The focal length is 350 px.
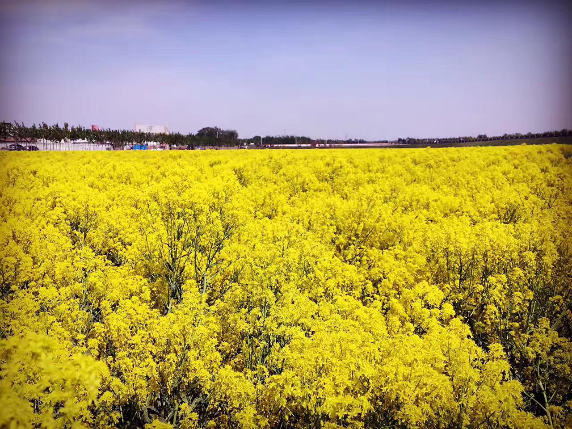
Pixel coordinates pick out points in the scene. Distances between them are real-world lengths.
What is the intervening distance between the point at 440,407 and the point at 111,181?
2322 centimetres

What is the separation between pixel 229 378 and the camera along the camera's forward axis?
6168 millimetres

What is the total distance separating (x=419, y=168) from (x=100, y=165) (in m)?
27.3

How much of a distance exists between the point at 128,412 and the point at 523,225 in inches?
532

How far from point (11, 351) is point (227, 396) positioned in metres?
3.78

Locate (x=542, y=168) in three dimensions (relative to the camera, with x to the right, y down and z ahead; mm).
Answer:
(20606, -3676, 28250)

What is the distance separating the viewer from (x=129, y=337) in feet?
24.0

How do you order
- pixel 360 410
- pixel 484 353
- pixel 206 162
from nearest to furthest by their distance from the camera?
1. pixel 360 410
2. pixel 484 353
3. pixel 206 162

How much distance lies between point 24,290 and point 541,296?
1400cm

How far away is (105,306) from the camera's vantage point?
8297 millimetres

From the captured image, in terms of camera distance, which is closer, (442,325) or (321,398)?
(321,398)

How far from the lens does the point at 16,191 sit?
736 inches

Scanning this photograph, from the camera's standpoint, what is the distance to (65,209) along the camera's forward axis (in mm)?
15625

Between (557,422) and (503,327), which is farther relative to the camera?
(503,327)

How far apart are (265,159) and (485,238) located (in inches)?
1102

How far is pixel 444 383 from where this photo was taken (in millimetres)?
5473

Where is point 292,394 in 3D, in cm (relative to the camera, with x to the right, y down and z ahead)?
(12, 300, 587)

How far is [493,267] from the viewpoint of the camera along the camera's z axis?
1117cm

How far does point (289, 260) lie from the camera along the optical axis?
1038cm

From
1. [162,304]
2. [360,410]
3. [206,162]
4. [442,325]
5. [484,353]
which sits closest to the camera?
[360,410]

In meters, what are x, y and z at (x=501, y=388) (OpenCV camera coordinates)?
(3.44, 2.78, 5.61)

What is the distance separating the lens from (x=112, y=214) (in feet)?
48.9

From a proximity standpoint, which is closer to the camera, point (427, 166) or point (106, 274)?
point (106, 274)
